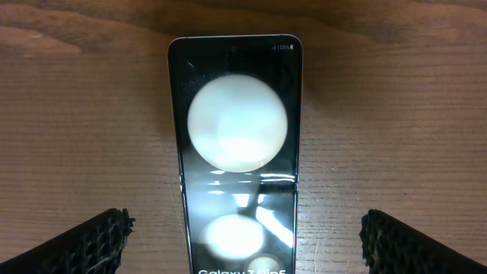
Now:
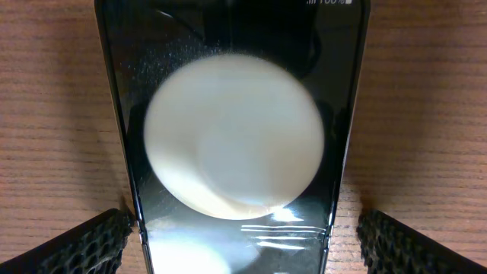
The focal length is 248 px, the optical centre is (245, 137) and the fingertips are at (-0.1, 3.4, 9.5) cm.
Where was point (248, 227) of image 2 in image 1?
[247, 177]
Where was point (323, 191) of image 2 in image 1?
[290, 153]
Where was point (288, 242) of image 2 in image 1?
[272, 187]
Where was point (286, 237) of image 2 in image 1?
[271, 184]
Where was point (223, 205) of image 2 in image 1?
[231, 163]
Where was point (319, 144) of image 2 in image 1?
[284, 123]
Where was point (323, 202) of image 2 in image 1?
[291, 160]
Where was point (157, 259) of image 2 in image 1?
[190, 204]
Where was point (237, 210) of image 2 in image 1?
[240, 166]
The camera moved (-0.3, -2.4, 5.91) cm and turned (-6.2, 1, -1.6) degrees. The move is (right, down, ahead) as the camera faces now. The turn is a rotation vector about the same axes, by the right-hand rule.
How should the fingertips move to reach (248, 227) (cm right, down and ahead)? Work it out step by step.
Match in image 1: (247, 177)
Lens distortion: small
With the camera's turn undone = (247, 177) rotated by (6.2, -1, 1.6) degrees = (242, 150)
Shift in y = 150 - 227 = -77 px
Pixels from centre = 150 - 137 = 13 px
Depth = (focal length * move down - pixels from centre * move ahead) / shift = (248 * (-2.4) - 13 * 5.91) / (-77) = (-595.2 - 76.83) / (-77) = -672.03 / (-77) = 8.7 cm
Right of the camera = (x - centre x) * depth / focal length = (248 - 245) * 8.7 / 248 = 0.1 cm
Down from the camera = (y - centre y) * depth / focal length = (227 - 137) * 8.7 / 248 = 3.2 cm
Offset = (right, down, depth) - fingertips = (0.1, 3.2, 8.7) - (-0.1, 3.4, 9.5) = (0.2, -0.2, -0.8) cm
Between the fingers? yes
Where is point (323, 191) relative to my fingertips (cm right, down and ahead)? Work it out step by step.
Match in image 1: (290, 153)
Lens distortion: small
With the camera's turn undone = (290, 153) rotated by (6.2, -1, 1.6) degrees = (285, 127)
Shift in y = 127 - 191 = -64 px
Pixels from centre = 127 - 137 = -10 px
Depth = (focal length * move down - pixels from centre * move ahead) / shift = (248 * (-2.4) - (-10) * 5.91) / (-64) = (-595.2 - (-59.1)) / (-64) = -536.1 / (-64) = 8.4 cm
Right of the camera = (x - centre x) * depth / focal length = (323 - 245) * 8.4 / 248 = 2.6 cm
Down from the camera = (y - centre y) * depth / focal length = (191 - 137) * 8.4 / 248 = 1.8 cm
Offset = (right, down, depth) - fingertips = (2.6, 1.8, 8.4) - (-0.1, 3.4, 9.5) = (2.7, -1.6, -1.1) cm
Between the fingers? no
